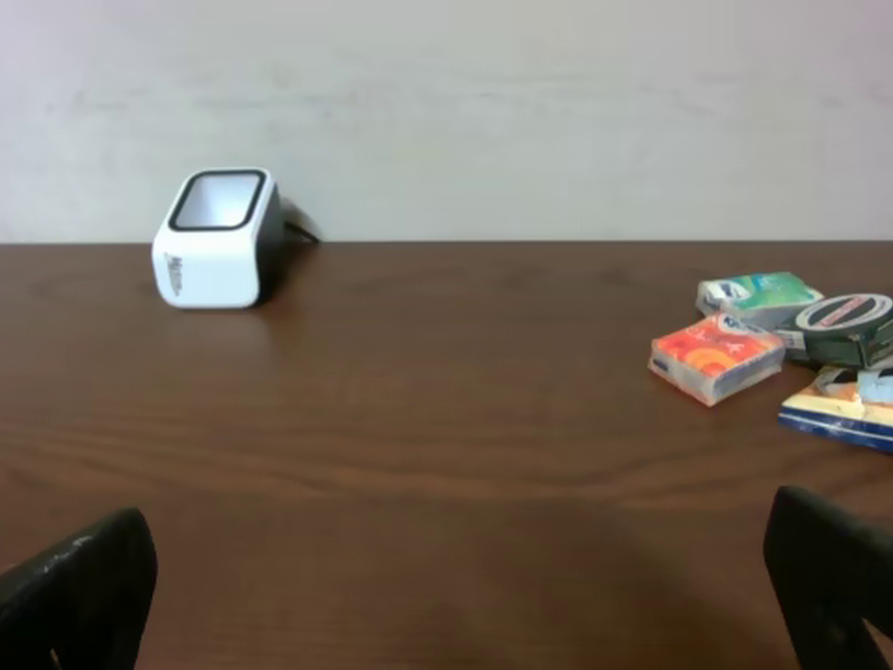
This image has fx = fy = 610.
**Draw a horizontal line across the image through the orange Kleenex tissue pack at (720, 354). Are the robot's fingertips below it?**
yes

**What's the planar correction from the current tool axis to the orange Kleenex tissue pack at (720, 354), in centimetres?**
17.2 right / 9.9 down

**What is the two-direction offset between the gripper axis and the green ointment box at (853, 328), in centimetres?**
25.2 right / 8.1 down

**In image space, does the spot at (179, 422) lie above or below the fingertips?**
above

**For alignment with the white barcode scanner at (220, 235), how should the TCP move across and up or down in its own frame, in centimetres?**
18.3 left / 5.9 down

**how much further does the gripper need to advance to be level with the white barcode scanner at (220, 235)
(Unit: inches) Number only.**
15.8

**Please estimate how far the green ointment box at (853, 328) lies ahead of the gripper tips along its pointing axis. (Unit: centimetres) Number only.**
27.0

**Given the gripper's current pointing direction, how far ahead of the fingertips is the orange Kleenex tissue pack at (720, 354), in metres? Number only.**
0.269

